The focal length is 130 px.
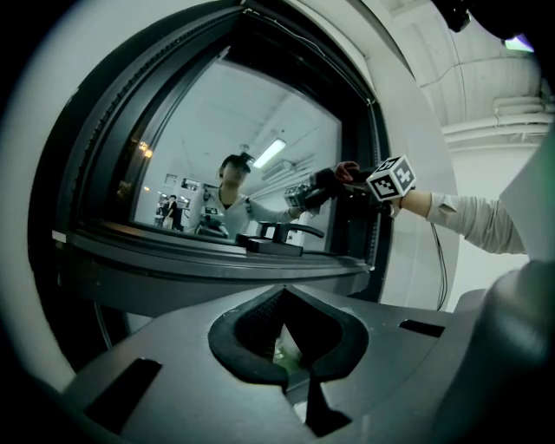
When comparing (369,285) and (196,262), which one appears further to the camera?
(369,285)

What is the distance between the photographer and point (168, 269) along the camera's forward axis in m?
0.115

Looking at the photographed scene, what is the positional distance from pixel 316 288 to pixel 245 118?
246.6 centimetres

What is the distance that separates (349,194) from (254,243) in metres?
0.339

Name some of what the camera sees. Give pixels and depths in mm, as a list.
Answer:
- handle (277,232): 246 mm

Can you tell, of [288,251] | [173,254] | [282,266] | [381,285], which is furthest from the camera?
[381,285]

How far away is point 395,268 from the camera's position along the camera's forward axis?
354 mm

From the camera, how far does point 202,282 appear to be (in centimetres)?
14.6

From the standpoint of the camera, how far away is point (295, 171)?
9.888 ft

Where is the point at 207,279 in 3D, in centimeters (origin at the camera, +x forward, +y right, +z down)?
(14.9, -9.4, 7.6)

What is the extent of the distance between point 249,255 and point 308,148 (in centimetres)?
265.5

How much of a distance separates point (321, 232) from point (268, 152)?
2.371 m

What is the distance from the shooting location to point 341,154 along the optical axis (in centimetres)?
56.1

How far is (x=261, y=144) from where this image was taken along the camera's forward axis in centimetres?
237.7

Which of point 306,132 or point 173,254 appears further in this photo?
point 306,132

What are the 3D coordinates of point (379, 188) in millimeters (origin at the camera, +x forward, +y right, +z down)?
(247, 219, -72)

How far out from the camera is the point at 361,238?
0.415m

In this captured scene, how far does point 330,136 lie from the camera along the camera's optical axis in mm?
633
